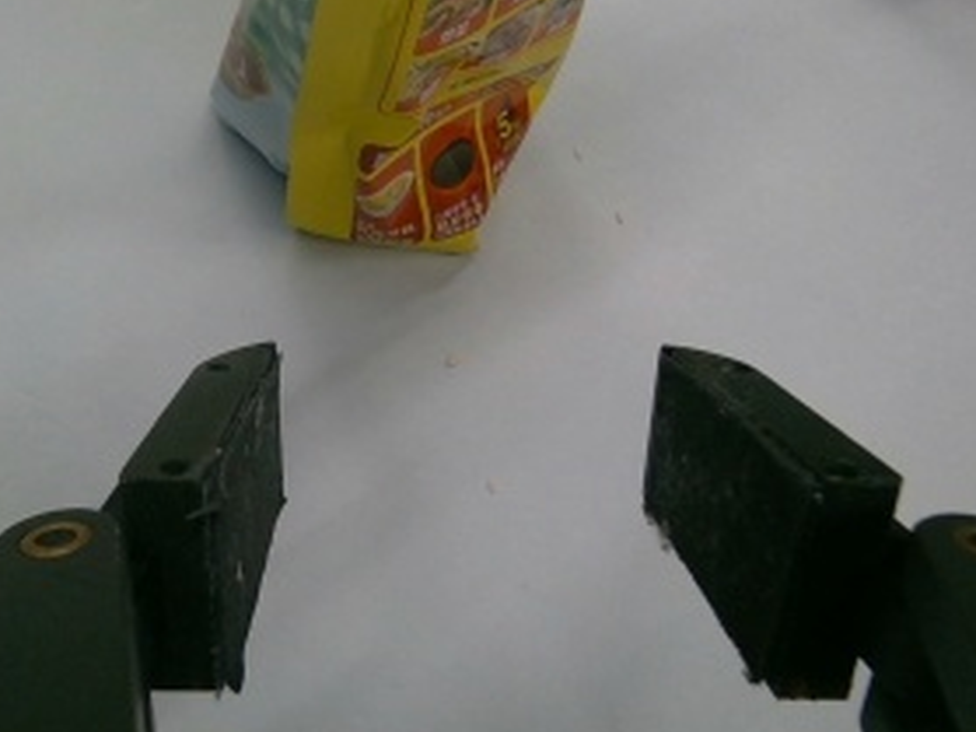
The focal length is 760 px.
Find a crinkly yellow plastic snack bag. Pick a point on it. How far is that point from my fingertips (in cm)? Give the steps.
Where the fingertips would meet: pixel (459, 405), depth ~ 11.2 cm
Crinkly yellow plastic snack bag: pixel (390, 68), depth ~ 11.6 cm
Forward = object depth - fingertip depth = 11.6 - 11.2 = 0.4 cm
Right of the fingertips ~ -1.0 cm
Down from the fingertips ~ -5.1 cm
Distance = sqrt(forward**2 + right**2 + down**2) = sqrt(0.4**2 + (-1.0)**2 + (-5.1)**2) = 5.2 cm
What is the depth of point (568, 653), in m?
0.152
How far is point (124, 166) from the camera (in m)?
0.177
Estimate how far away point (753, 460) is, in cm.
7.9
